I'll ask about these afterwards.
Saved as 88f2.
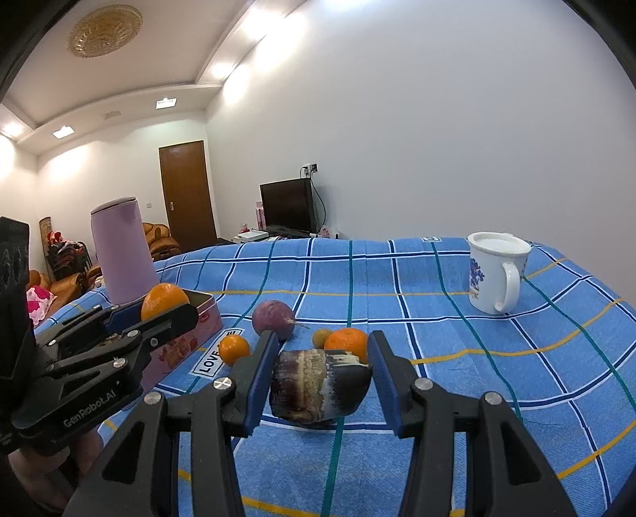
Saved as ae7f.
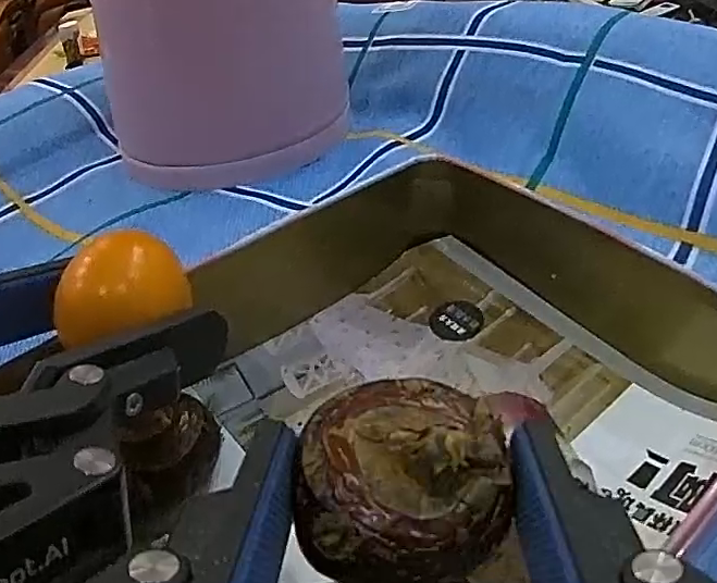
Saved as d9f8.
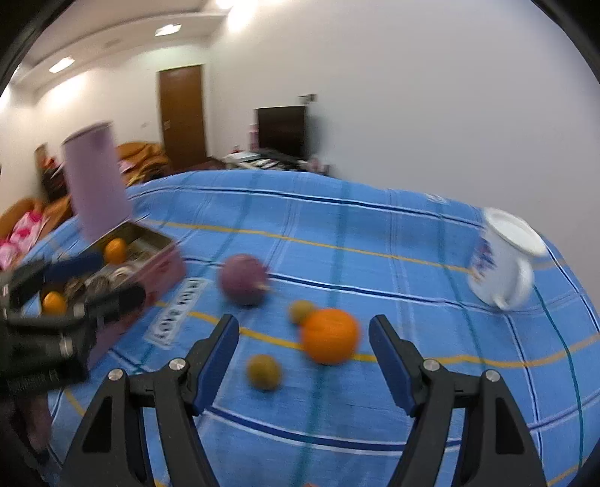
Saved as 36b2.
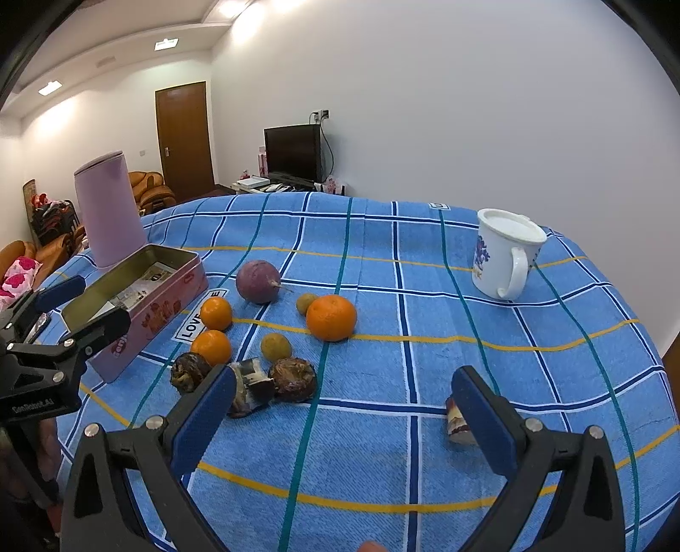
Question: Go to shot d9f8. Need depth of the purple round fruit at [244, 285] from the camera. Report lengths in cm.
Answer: about 20.1 cm

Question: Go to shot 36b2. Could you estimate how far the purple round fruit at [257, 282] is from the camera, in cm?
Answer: about 27.0 cm

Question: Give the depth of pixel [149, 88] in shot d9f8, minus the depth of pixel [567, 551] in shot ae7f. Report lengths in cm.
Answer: 245.3 cm

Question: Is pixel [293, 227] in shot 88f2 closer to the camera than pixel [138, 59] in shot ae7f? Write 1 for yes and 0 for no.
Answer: 0

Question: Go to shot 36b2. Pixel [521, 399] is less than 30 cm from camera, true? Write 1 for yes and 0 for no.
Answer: 1

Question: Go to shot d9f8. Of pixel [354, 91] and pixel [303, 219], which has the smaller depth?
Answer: pixel [303, 219]

